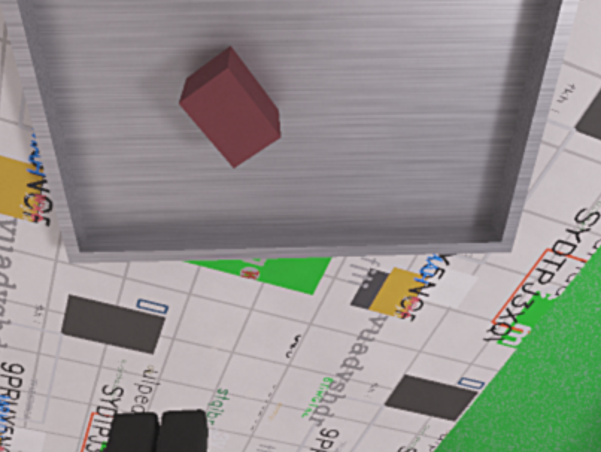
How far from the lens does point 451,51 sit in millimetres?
285

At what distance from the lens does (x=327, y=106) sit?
0.296m

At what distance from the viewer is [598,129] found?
31.7cm

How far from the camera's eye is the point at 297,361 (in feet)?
1.319

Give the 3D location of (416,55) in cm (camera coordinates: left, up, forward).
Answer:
(-5.7, 8.3, 28.5)

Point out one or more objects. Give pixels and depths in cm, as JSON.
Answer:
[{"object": "block", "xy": [231, 108], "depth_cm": 25.8}, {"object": "tray", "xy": [330, 21], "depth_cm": 27.3}]

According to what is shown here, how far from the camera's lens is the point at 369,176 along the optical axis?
12.62 inches

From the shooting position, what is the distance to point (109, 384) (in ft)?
1.324

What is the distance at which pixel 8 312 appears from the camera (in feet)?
1.188

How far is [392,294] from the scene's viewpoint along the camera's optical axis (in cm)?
37.3
